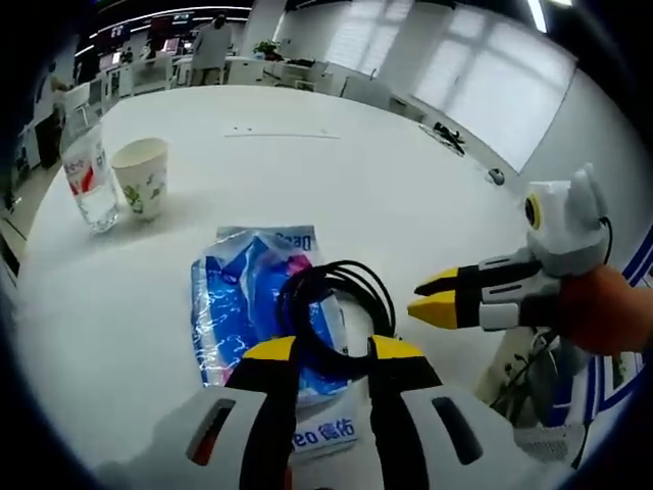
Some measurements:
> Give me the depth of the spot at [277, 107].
Roughly 55.6 centimeters
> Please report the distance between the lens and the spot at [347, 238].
Roughly 27.7 centimeters
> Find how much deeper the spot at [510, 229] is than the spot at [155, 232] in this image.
Roughly 43.6 centimeters
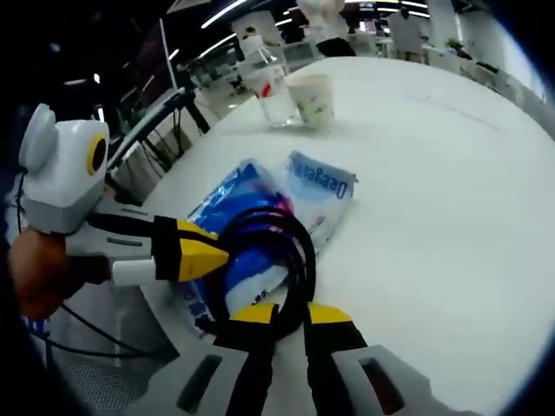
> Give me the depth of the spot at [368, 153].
Roughly 20.6 centimeters
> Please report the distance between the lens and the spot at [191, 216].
Roughly 22.2 centimeters
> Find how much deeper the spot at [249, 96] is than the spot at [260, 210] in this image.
Roughly 271.6 centimeters
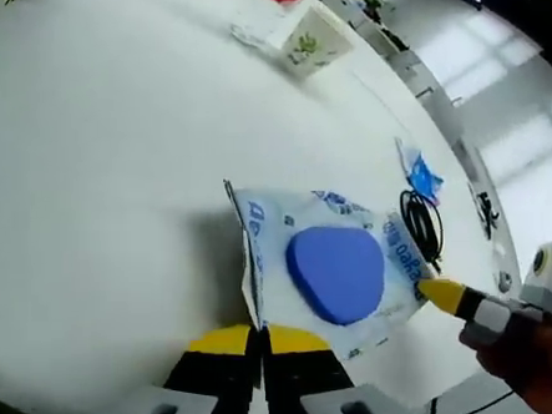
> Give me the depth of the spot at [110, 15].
Roughly 15.9 centimeters
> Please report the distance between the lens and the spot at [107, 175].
Roughly 12.2 centimeters
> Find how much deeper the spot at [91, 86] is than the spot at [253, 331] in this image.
Roughly 3.1 centimeters
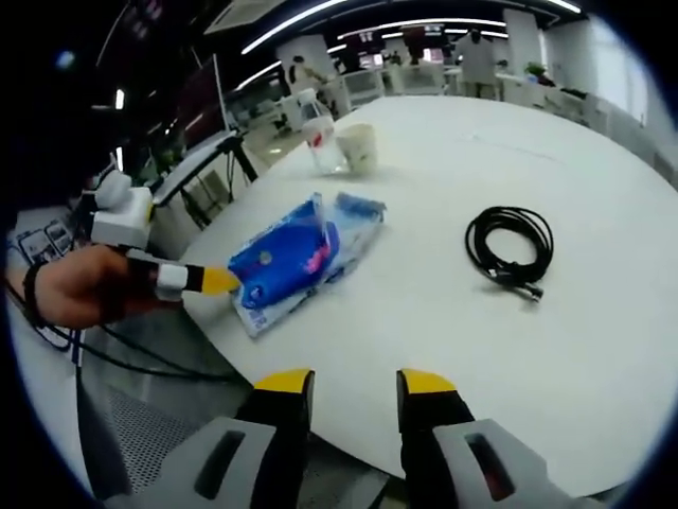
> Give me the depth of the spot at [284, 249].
Roughly 24.4 centimeters
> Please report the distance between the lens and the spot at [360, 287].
Roughly 23.5 centimeters
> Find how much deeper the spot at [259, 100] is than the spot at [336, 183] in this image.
Roughly 300.6 centimeters
